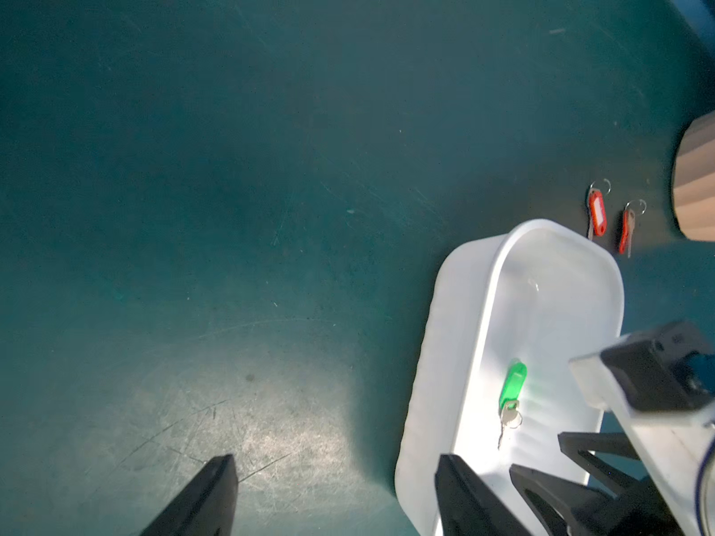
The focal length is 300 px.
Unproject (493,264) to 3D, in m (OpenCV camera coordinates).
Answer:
(0.083, -0.001, 0.191)

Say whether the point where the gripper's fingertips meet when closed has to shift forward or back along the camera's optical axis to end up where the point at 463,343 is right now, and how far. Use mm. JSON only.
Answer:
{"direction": "forward", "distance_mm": 106}

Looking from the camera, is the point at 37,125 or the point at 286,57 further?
the point at 286,57

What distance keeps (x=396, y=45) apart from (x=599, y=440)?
29.9 centimetres

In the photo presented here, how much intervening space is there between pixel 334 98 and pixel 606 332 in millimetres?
279

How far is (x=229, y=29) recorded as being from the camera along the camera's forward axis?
0.573 feet

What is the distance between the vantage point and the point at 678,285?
0.45m

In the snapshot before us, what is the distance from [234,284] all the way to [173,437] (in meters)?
0.09

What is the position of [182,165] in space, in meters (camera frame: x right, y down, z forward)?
(-0.100, -0.054, 0.166)

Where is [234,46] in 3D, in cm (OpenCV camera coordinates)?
(-7.2, -12.1, 17.6)

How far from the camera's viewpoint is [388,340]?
235 millimetres

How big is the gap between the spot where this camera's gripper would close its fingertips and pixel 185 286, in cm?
13.0

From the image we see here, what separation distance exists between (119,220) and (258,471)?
0.17 m

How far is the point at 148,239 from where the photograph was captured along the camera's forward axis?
0.16 m

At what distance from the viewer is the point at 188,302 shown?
170mm

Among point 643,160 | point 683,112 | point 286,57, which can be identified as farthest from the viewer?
point 683,112

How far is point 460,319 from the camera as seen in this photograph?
20.7 centimetres

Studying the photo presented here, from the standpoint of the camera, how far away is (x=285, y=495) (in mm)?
203

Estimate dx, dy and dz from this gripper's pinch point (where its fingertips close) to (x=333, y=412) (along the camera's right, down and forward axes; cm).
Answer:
(-1.2, 4.6, 12.4)

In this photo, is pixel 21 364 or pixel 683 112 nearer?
pixel 21 364

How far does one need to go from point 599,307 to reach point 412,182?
190mm

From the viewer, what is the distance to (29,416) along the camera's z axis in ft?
0.46

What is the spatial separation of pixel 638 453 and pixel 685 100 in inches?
18.61

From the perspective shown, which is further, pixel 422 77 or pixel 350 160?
pixel 422 77

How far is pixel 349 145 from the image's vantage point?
0.21 metres

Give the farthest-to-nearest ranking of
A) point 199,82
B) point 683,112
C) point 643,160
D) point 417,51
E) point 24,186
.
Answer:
point 683,112 > point 643,160 > point 417,51 > point 199,82 > point 24,186

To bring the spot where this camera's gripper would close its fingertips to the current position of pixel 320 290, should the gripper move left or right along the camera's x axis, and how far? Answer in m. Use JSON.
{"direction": "left", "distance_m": 0.020}
